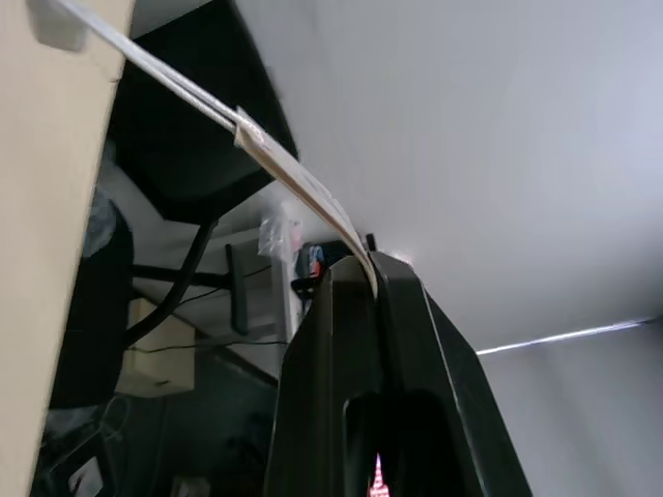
From the camera, how far is the thin pale strip at pixel (281, 165)?
Answer: Roughly 2.7in
Depth to the point at (283, 376), please.
Answer: Roughly 2.6in
Is it the case that the point at (387, 358) is closer to the camera than the point at (418, 88)? (Y/N)
Answer: Y
the depth at the point at (380, 78)?
Answer: Roughly 32.8in
Compute the depth of the point at (320, 308) in camera coordinates.
Answer: Roughly 2.9in
